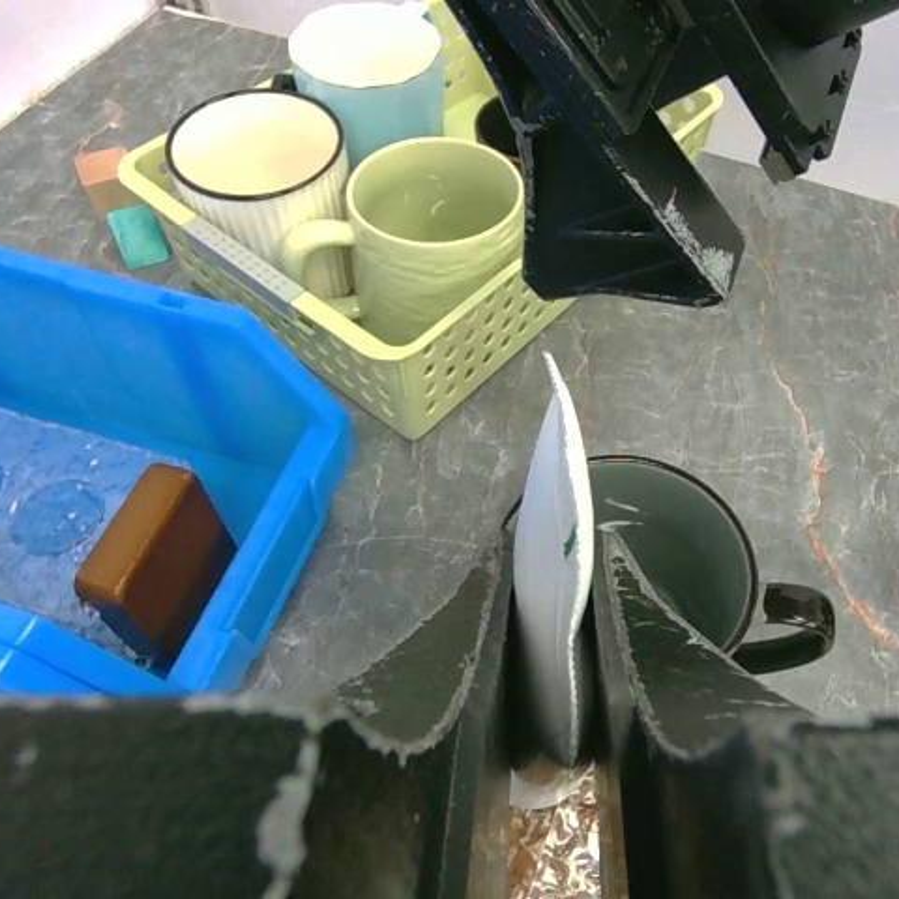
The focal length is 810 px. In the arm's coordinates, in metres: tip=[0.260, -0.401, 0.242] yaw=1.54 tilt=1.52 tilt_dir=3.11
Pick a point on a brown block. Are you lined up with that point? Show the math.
Brown block: at (160, 557)
Going straight down, the gripper lands at: (536, 826)
Error right in the image ≈ -0.149 m
Error up in the image ≈ 0.080 m
Image right, in the arm's axes = (cos(yaw), sin(yaw)) = (cos(1.54), sin(1.54)) = (0.031, 1.000)
Image up, in the arm's axes = (-sin(yaw), cos(yaw)) = (-1.000, 0.031)
Move = error right × image right + error up × image up = -0.149 × (0.031, 1.000) + 0.080 × (-1.000, 0.031) = (-0.085, -0.147) m
New position = tip + move = (0.260, -0.401) + (-0.085, -0.147) = (0.175, -0.548) m
Length of the move = √((-0.085)² + (-0.147)²) = 0.170 m
Lined up (within 0.02 m)? 0.170 ≥ 0.02, so no
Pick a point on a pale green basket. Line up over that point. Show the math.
Pale green basket: at (407, 383)
Going straight down, the gripper lands at: (536, 826)
Error right in the image ≈ -0.065 m
Error up in the image ≈ 0.180 m
Image right, in the arm's axes = (cos(yaw), sin(yaw)) = (cos(1.54), sin(1.54)) = (0.031, 1.000)
Image up, in the arm's axes = (-sin(yaw), cos(yaw)) = (-1.000, 0.031)
Move = error right × image right + error up × image up = -0.065 × (0.031, 1.000) + 0.180 × (-1.000, 0.031) = (-0.182, -0.059) m
New position = tip + move = (0.260, -0.401) + (-0.182, -0.059) = (0.078, -0.460) m
Length of the move = √((-0.182)² + (-0.059)²) = 0.191 m
Lined up before moving (within 0.02 m)? 0.191 ≥ 0.02, so no
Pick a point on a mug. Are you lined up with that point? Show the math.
Mug: at (435, 201)
Going straight down, the gripper lands at: (536, 826)
Error right in the image ≈ -0.065 m
Error up in the image ≈ 0.324 m
Image right, in the arm's axes = (cos(yaw), sin(yaw)) = (cos(1.54), sin(1.54)) = (0.031, 1.000)
Image up, in the arm's axes = (-sin(yaw), cos(yaw)) = (-1.000, 0.031)
Move = error right × image right + error up × image up = -0.065 × (0.031, 1.000) + 0.324 × (-1.000, 0.031) = (-0.326, -0.055) m
New position = tip + move = (0.260, -0.401) + (-0.326, -0.055) = (-0.066, -0.456) m
Length of the move = √((-0.326)² + (-0.055)²) = 0.331 m
Lined up (within 0.02 m)? 0.331 ≥ 0.02, so no
